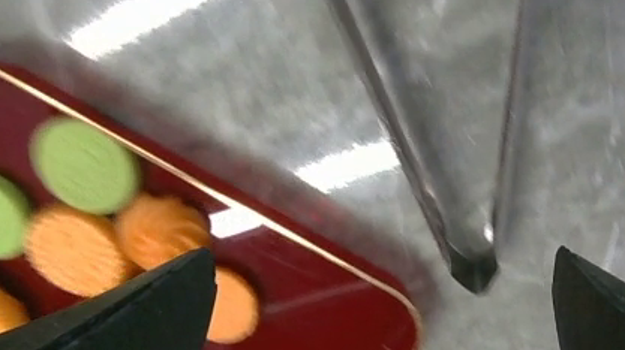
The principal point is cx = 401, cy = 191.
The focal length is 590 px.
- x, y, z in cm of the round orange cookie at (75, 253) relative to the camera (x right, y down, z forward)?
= (-15.1, 2.9, 27.2)
